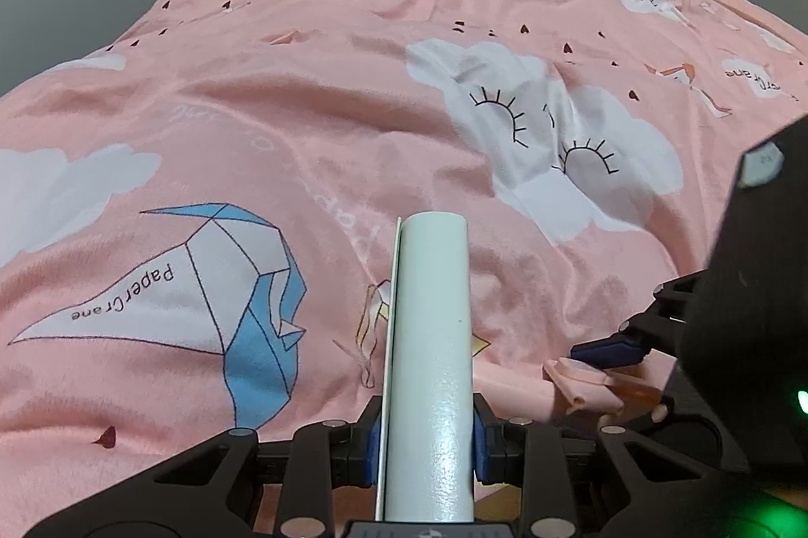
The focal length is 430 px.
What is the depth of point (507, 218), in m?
0.269
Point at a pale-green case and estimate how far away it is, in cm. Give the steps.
Location: (431, 355)
Opposite edges: (385, 366), (471, 368)
Span in pixels = sqrt((471 - 385)**2 + (368 - 366)**2) = 86 px
Actual span ~ 2.8 cm
Depth = focal length * actual span / span in pixels = 430 * 2.8 / 86 = 14.0 cm
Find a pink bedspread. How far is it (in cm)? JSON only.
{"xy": [325, 111], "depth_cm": 26.3}
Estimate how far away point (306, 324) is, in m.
0.191
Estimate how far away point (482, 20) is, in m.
0.422
